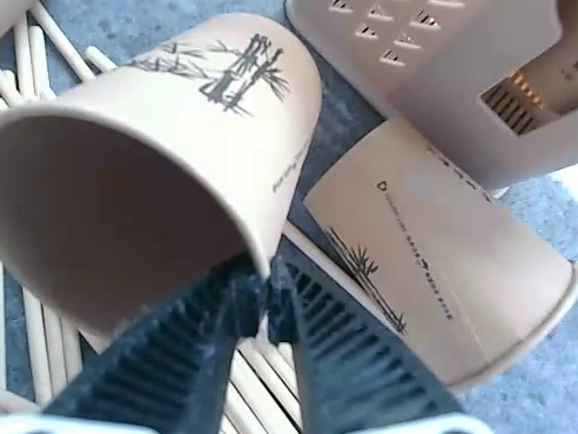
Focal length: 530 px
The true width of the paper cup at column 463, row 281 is fifty-eight millimetres.
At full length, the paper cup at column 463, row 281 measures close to eighty-seven millimetres.
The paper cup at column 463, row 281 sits one hundred seventy-seven millimetres from the camera.
